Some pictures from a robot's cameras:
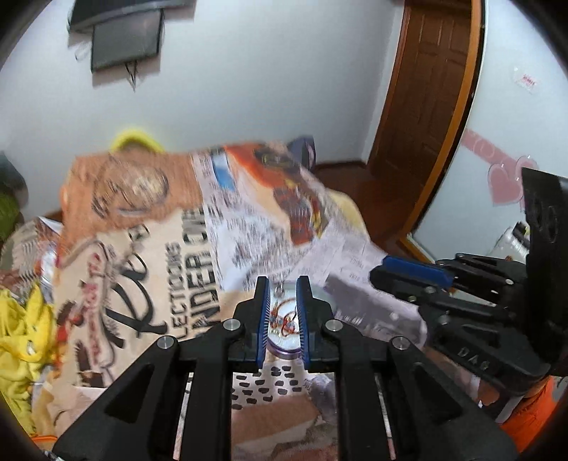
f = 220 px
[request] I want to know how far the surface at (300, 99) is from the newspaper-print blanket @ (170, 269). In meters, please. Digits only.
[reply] 1.502
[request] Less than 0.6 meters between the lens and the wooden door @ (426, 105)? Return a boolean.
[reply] False
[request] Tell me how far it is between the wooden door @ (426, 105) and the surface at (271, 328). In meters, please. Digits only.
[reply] 1.942
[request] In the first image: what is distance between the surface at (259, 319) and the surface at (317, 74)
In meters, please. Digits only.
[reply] 1.677
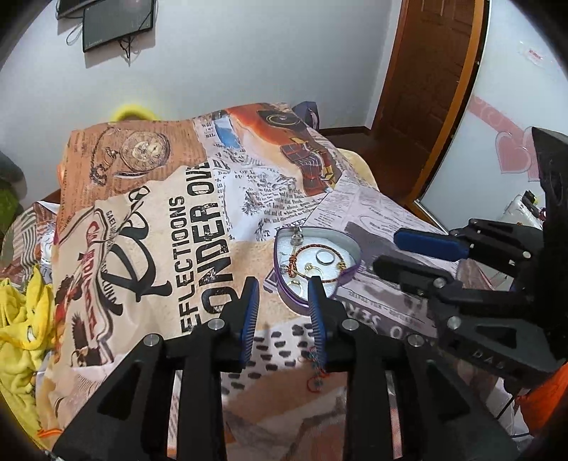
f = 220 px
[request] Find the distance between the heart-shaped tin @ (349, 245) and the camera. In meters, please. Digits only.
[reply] 0.243
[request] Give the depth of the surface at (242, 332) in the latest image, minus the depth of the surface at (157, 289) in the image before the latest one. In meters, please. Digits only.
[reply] -0.179
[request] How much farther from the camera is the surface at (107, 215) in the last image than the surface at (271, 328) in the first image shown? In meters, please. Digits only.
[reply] 0.066
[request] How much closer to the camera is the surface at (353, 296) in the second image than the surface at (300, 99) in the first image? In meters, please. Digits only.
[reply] 1.150
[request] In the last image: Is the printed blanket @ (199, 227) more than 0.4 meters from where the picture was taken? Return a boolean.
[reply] False
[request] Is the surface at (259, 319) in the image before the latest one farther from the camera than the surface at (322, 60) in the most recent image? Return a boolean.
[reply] False
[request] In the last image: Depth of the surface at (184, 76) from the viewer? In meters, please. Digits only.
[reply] 0.914
